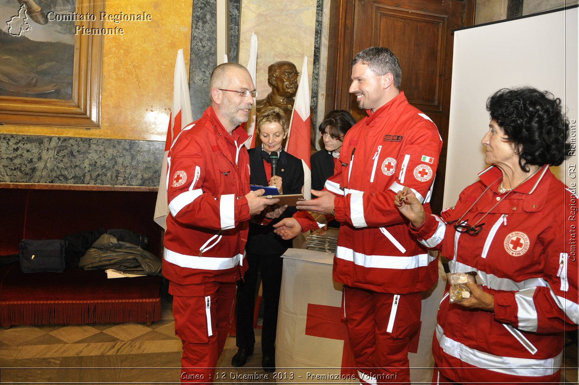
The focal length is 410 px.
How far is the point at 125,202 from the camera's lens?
4309 millimetres

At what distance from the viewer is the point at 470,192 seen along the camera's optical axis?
1673 millimetres

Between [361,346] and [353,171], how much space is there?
0.89 meters

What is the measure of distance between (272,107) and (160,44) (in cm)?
170

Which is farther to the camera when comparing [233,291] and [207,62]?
[207,62]

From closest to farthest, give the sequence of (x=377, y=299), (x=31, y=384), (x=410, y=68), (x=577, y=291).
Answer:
(x=577, y=291) < (x=377, y=299) < (x=31, y=384) < (x=410, y=68)

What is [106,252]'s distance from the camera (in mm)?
3861

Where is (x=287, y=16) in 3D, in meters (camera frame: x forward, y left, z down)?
(4.42, 0.03, -1.90)

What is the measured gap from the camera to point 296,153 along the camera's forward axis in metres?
3.69

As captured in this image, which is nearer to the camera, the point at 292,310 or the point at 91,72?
the point at 292,310

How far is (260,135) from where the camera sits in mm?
3029

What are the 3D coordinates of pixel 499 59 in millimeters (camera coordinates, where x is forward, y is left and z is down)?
(3523, -1812, -1149)

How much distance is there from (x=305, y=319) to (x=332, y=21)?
3359 millimetres

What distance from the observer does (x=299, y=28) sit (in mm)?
4461

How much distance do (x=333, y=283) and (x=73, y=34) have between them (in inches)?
135

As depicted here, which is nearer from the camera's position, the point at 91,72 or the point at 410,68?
the point at 91,72

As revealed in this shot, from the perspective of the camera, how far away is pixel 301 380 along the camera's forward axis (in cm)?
256

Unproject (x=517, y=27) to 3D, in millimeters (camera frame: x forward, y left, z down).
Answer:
(3377, -1887, -1361)

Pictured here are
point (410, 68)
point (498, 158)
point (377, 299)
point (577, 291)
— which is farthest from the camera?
point (410, 68)

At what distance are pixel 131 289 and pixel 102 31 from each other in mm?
2483

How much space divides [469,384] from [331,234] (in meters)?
1.67

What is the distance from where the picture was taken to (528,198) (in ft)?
4.53

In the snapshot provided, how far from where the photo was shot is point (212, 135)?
2.00 meters
